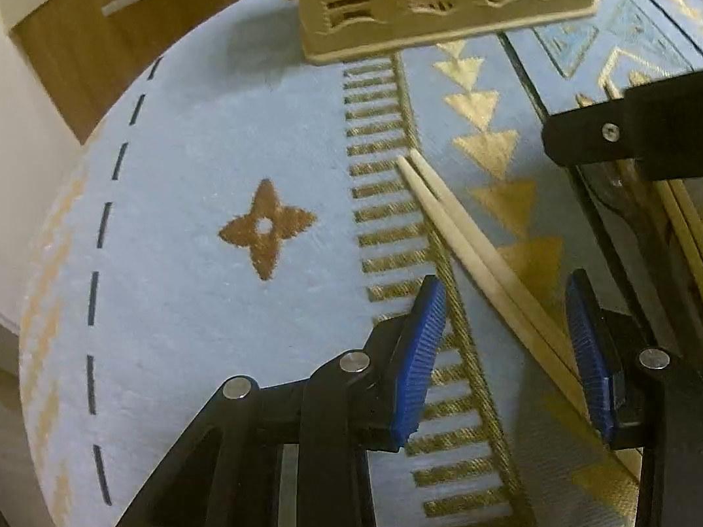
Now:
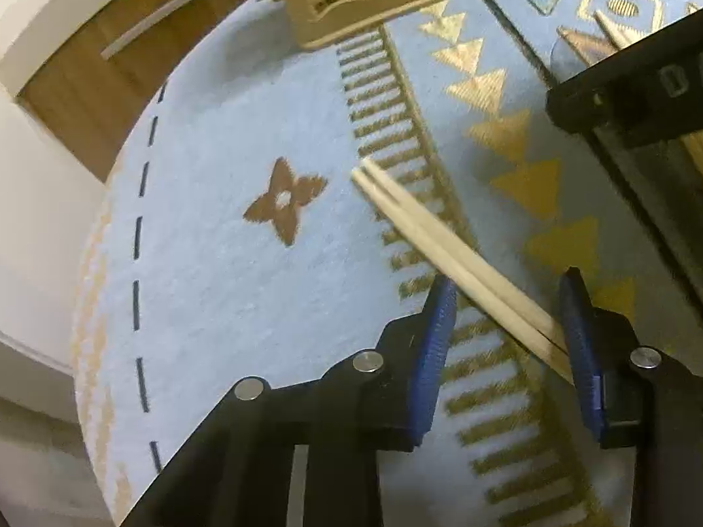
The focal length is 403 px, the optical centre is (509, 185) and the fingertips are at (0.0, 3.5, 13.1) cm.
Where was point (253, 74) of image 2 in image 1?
[252, 75]
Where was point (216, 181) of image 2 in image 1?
[197, 185]
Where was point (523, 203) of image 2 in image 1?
[517, 282]
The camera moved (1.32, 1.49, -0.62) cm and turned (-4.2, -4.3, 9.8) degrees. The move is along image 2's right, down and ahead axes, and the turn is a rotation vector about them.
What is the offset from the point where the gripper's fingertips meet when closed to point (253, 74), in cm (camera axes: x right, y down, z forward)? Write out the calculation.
Match in image 1: (252, 75)
Lens distortion: noticeable, but triangulation still works here
Corrected for the turn = (252, 75) rotated by (4.2, 4.3, -9.8) degrees = (272, 91)
Parallax in x = 272 - 253 = 19 px
Pixels from centre = 272 - 509 = -237 px
Depth = (focal length * move right - pixels from centre * move ahead) / parallax = (403 * 1.32 - (-237) * (-0.62)) / 19 = (531.96 - 146.94) / 19 = 385.02 / 19 = 20.3 cm
Right of the camera ≈ -15.6 cm
Down from the camera ≈ -6.8 cm
From the fingertips = (right, down, depth) - fingertips = (-15.6, -6.8, 20.3) - (0.0, 3.5, 13.1) = (-15.6, -10.3, 7.2) cm
Between the fingers? no
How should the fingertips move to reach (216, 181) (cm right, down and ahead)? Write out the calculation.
Match in image 1: (197, 185)
Lens distortion: too large to triangulate
Estimated depth ≈ 15.9 cm
Right of the camera ≈ -14.4 cm
Down from the camera ≈ -0.2 cm
From the fingertips = (right, down, depth) - fingertips = (-14.4, -0.2, 15.9) - (0.0, 3.5, 13.1) = (-14.4, -3.7, 2.8) cm
Between the fingers? no
